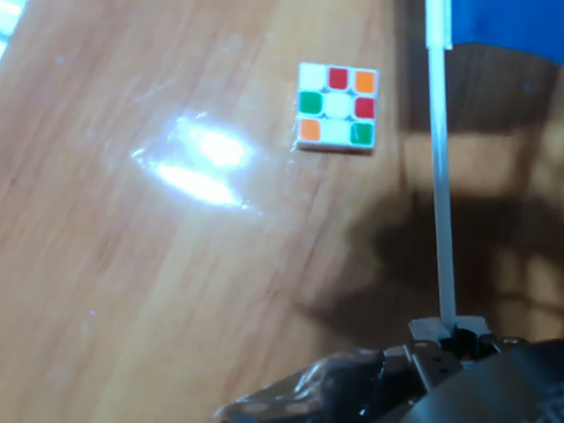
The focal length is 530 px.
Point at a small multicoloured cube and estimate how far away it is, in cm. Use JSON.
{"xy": [337, 88], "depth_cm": 37.1}
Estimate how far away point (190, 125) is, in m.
0.412
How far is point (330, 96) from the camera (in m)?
0.371
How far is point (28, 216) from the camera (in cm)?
39.6
